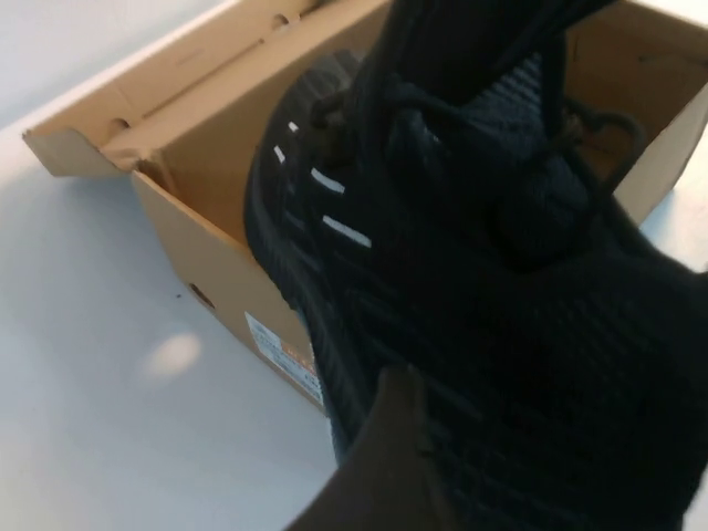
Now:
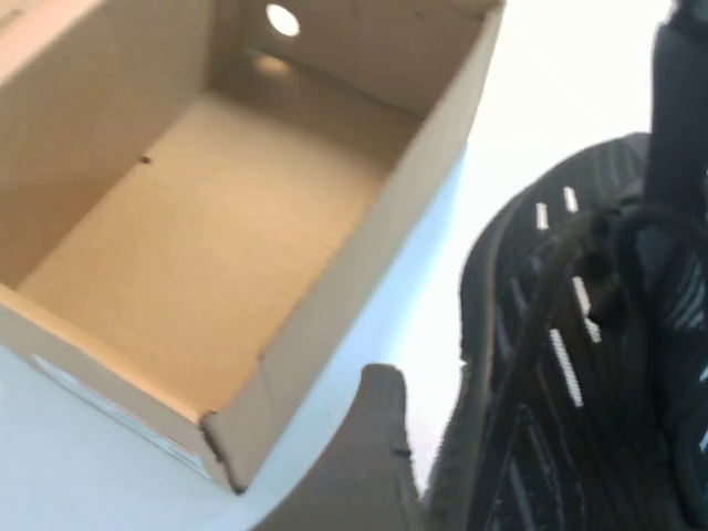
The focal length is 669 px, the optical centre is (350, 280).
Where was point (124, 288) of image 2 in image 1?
hidden
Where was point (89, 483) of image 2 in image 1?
[277, 448]
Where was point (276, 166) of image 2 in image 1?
hidden
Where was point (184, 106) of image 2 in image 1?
hidden
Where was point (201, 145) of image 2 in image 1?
hidden
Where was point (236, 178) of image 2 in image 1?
hidden
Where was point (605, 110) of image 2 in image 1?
out of view
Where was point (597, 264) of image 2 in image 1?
moved
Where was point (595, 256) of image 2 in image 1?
moved
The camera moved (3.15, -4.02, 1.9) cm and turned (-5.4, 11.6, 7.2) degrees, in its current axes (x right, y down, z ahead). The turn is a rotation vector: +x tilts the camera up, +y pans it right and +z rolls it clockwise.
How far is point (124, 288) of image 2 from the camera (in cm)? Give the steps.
In image 1: hidden, so can't triangulate
Depth by eye ≈ 43.8 cm
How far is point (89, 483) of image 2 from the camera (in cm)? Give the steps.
In image 1: (277, 448)
Lens distortion: small
Corrected for the turn = (277, 448) rotated by (5.4, -11.6, -7.2) degrees = (157, 404)
Disparity in y = 404 − 483 = -79 px
Pixels from centre = 404 − 280 = 124 px
Depth = (focal length × move down − pixels from centre × move ahead) ÷ disparity = (669 × (-4.02) − 124 × 1.9) ÷ (-79) = (-2689.38 − 235.6) ÷ (-79) = -2924.98 ÷ (-79) = 37.0 cm
